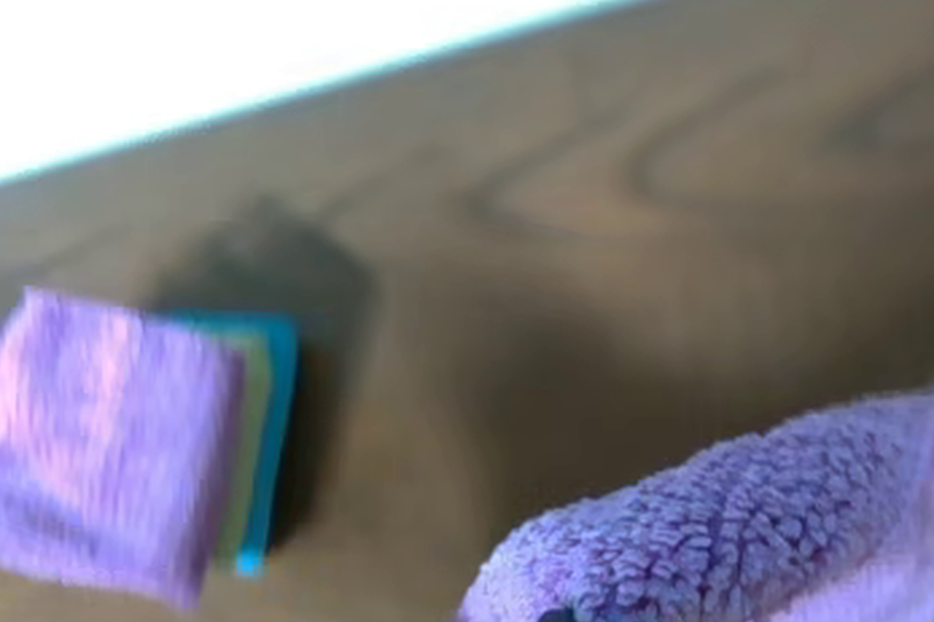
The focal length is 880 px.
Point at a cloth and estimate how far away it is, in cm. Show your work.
Pixel: (92, 391)
Edge pixels: (52, 580), (106, 306)
Size in the image = √((106 - 52)² + (580 - 306)²) = 279 px
Physical size ≈ 13.7 cm
Depth = focal length × physical size / size in the image = 880 × 13.7 / 279 = 43.2 cm
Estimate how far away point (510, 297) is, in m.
0.457
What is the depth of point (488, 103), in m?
0.493
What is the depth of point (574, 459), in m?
0.420
